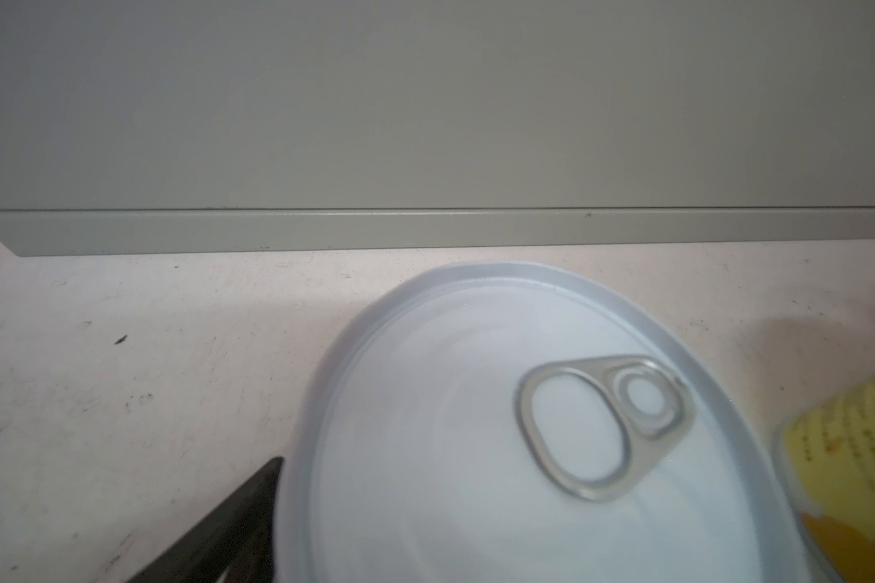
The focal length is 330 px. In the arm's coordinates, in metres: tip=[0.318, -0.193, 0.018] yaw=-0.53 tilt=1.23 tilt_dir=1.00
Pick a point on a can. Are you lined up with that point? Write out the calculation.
Can: pixel (842, 515)
Where the gripper would land if lowered vertically: (446, 494)
Gap right in the image ≈ 0.104 m
Gap up in the image ≈ -0.009 m
Image right, in the arm's axes = (cos(yaw), sin(yaw)) = (cos(-0.53), sin(-0.53)) = (0.863, -0.506)
Image up, in the arm's axes = (-sin(yaw), cos(yaw)) = (0.506, 0.863)
Move = gap right × image right + gap up × image up = 0.104 × (0.863, -0.506) + (-0.009) × (0.506, 0.863) = (0.085, -0.060) m
New position = tip + move = (0.318, -0.193) + (0.085, -0.060) = (0.403, -0.253) m
Distance to move = √(0.085² + (-0.060)²) = 0.104 m
Lined up (within 0.02 m)? 0.104 ≥ 0.02, so no
